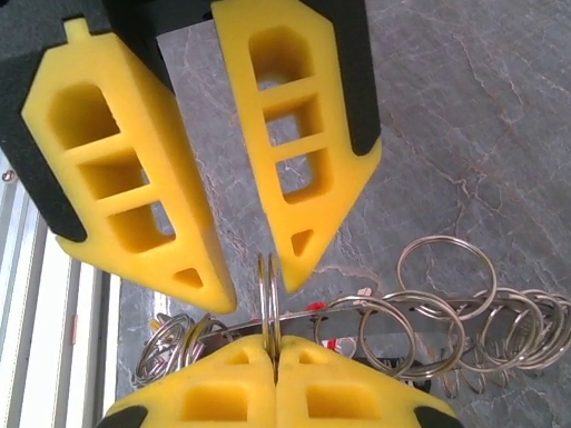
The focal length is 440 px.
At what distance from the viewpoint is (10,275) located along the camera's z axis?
0.30 metres

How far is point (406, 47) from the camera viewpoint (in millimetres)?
363

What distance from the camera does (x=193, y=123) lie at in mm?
349

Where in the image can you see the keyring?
[273, 299]

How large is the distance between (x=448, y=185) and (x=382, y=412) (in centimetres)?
26.0

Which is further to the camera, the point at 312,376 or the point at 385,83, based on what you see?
the point at 385,83

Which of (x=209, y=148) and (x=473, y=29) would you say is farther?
(x=473, y=29)

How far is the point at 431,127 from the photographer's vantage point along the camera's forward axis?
32.4 cm

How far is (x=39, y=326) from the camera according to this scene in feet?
0.94

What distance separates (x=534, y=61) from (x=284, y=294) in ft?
0.89

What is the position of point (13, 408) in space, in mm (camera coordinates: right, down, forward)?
(-164, 118, 264)

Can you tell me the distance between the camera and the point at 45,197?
81mm

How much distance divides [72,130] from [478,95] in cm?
32.4

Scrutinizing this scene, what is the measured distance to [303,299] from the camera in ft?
0.90

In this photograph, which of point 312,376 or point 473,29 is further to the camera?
point 473,29

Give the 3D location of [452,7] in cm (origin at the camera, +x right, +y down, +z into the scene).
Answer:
(14.9, -18.5, 38.0)

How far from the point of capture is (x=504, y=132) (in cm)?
31.5

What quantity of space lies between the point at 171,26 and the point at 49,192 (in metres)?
0.06
